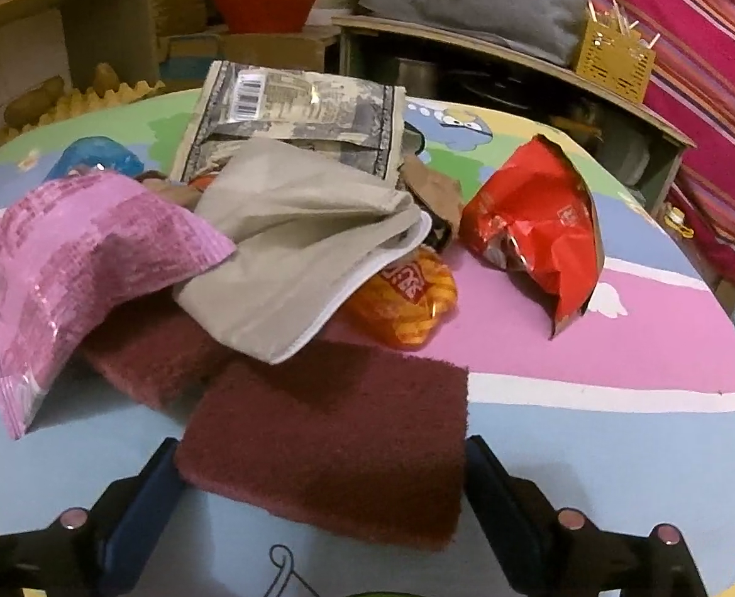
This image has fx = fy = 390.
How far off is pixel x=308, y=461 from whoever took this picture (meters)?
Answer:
0.101 meters.
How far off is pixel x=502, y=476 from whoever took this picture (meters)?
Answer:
0.090 meters.
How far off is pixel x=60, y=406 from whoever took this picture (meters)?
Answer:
0.110 meters.
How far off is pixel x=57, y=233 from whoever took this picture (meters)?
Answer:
0.078 meters.
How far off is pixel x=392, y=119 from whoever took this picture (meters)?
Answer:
0.203 meters.
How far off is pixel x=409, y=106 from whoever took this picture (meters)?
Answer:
0.364 meters.
